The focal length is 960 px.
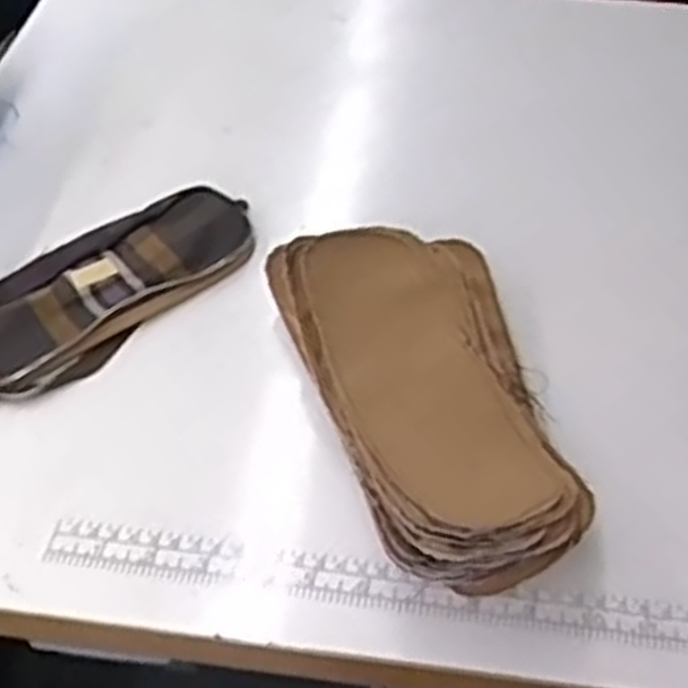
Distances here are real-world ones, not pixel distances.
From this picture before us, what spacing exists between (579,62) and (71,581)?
0.61 meters

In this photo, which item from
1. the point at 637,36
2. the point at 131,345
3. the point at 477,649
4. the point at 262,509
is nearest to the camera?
the point at 477,649

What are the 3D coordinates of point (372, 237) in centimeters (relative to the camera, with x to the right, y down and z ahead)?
(1.5, -5.6, 50.3)

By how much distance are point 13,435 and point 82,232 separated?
13.2 centimetres

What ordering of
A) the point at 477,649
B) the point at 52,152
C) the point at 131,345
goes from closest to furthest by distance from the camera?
the point at 477,649 → the point at 131,345 → the point at 52,152

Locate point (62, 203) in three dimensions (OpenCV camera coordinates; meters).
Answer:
(-0.175, -0.088, 0.600)

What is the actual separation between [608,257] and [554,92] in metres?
0.16

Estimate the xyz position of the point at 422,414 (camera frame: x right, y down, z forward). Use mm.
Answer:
(37, 33, 454)

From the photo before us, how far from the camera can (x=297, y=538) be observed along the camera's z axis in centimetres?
46.3

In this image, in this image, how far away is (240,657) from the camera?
0.45 m

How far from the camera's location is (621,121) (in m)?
0.88

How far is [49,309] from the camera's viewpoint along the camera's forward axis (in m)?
0.54

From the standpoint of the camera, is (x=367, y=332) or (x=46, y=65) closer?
(x=367, y=332)

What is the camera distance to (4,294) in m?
0.54

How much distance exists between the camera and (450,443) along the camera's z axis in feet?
1.45

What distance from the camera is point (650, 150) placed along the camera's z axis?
2.958 feet

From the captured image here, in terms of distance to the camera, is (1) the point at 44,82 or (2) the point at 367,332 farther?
(1) the point at 44,82

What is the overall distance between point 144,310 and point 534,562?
0.26 metres

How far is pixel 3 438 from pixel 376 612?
0.698ft

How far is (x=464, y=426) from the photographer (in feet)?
1.48

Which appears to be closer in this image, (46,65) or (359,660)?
(359,660)

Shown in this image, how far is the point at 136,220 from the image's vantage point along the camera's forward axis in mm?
579

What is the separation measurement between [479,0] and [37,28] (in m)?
0.34
